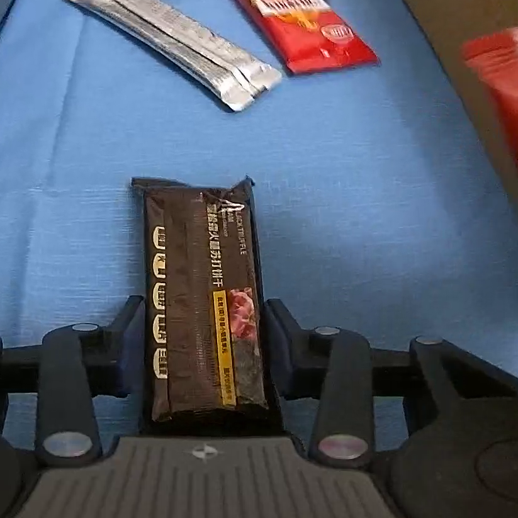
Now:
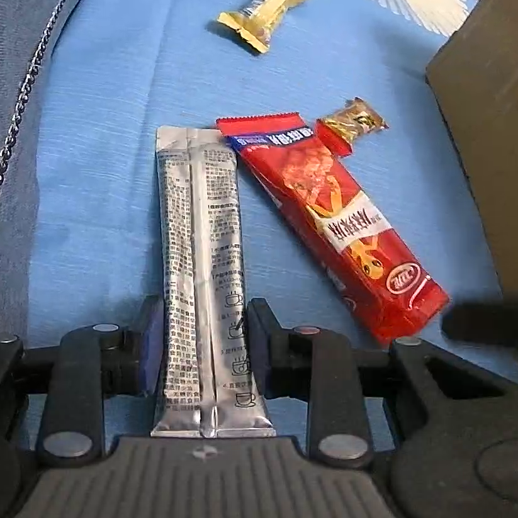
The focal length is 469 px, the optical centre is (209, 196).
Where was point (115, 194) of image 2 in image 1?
[43, 160]
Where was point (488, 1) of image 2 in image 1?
out of view
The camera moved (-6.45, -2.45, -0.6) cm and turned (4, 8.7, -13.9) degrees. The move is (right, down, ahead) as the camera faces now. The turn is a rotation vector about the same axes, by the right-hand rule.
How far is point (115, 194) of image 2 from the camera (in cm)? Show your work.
In image 1: (43, 160)
Lens distortion: too large to triangulate
Depth by eye: about 20.9 cm
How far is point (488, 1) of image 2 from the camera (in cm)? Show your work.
In image 1: out of view, so can't triangulate
Depth by eye: about 31.1 cm
